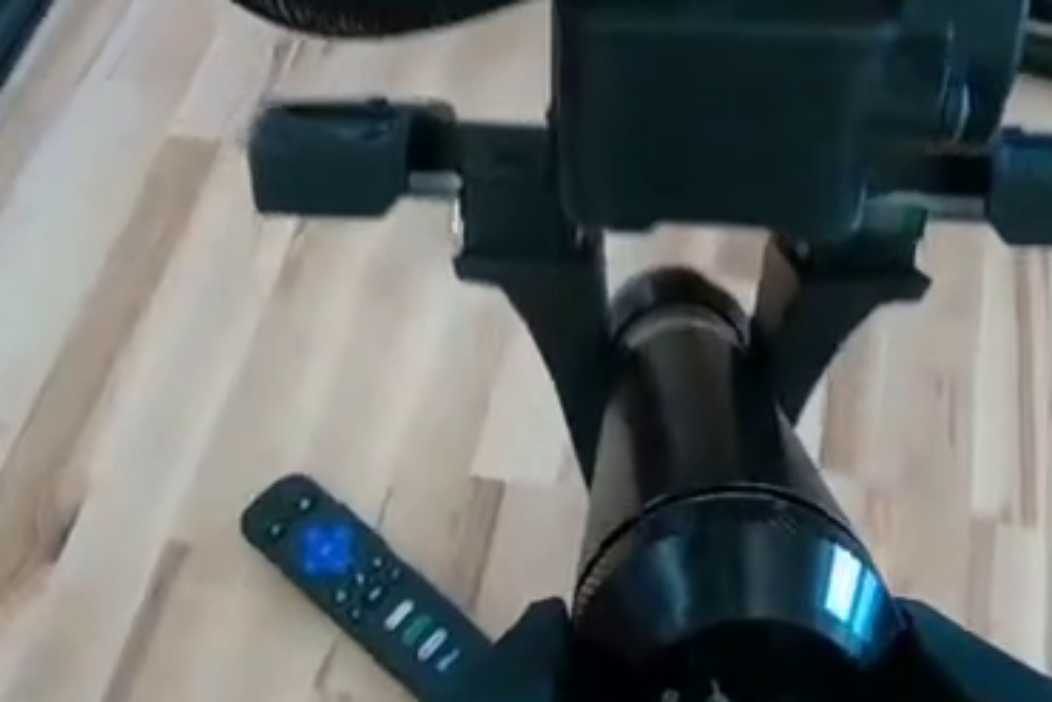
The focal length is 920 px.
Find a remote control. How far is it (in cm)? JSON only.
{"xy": [368, 581], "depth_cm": 42.3}
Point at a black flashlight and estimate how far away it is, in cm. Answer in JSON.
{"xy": [703, 552], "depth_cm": 9.3}
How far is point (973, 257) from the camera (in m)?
0.57
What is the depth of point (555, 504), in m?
0.47
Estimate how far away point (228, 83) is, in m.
0.55
